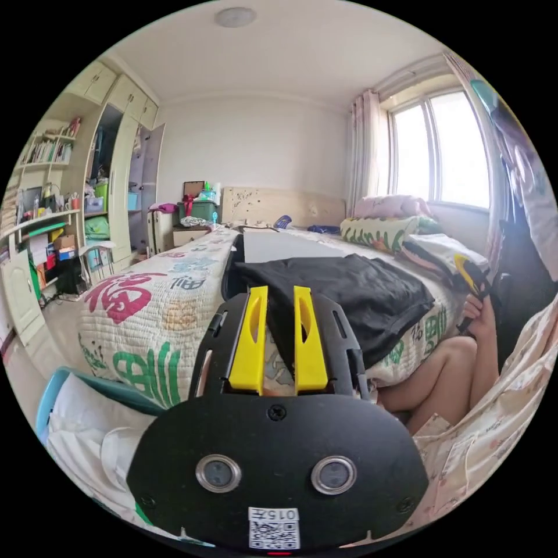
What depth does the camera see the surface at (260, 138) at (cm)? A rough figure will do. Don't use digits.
two hundred twenty-one centimetres

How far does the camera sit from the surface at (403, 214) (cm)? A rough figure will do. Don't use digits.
one hundred sixteen centimetres

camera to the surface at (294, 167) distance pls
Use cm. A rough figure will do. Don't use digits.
two hundred fifty-four centimetres

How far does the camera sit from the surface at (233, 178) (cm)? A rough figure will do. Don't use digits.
two hundred forty-five centimetres

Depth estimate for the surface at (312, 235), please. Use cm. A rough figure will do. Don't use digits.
one hundred ninety-three centimetres

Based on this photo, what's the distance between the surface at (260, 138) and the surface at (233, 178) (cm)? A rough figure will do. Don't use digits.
ninety-two centimetres

